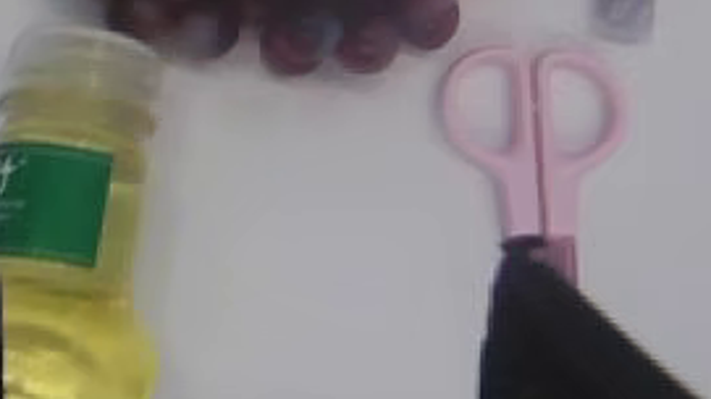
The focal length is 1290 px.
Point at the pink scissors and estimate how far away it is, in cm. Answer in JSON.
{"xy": [536, 174], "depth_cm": 36.1}
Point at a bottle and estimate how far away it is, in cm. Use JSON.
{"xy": [56, 216], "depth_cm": 29.8}
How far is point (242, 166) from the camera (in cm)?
35.5
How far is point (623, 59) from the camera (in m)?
0.375
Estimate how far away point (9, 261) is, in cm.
29.4
